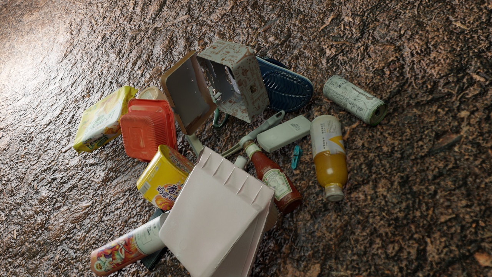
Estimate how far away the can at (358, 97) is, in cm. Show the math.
Edge pixels: (324, 83), (384, 117)
Real size ≈ 15.5 cm
Apparent size = √((384 − 324)² + (117 − 83)²) = 69 px
Focal length ≈ 350 px
Distance from the camera = focal length × real size ÷ apparent size = 350 × 15.5 ÷ 69 = 78.6 cm
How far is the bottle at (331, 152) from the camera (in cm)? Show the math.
Edge pixels: (324, 115), (334, 201)
Real size ≈ 18.4 cm
Apparent size = √((334 − 324)² + (201 − 115)²) = 87 px
Distance from the camera = focal length × real size ÷ apparent size = 350 × 18.4 ÷ 87 = 74.0 cm
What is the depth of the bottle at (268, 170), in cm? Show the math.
Edge pixels: (243, 137), (294, 209)
Real size ≈ 19.7 cm
Apparent size = √((294 − 243)² + (209 − 137)²) = 88 px
Distance from the camera = focal length × real size ÷ apparent size = 350 × 19.7 ÷ 88 = 78.4 cm
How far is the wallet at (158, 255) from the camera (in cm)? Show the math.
Edge pixels: (162, 210), (150, 270)
Real size ≈ 14.9 cm
Apparent size = √((162 − 150)² + (270 − 210)²) = 61 px
Distance from the camera = focal length × real size ÷ apparent size = 350 × 14.9 ÷ 61 = 85.5 cm
